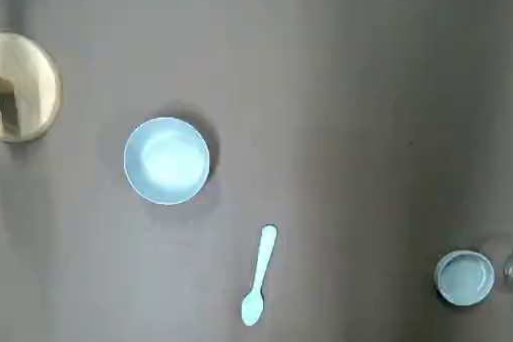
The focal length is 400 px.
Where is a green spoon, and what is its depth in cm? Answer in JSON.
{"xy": [260, 273], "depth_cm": 60.9}
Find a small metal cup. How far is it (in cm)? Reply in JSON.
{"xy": [463, 278], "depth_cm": 59.7}
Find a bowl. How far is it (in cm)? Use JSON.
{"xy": [167, 159], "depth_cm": 58.0}
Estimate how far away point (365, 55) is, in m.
0.56
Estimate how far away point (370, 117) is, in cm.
57.0
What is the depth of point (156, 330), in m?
0.63
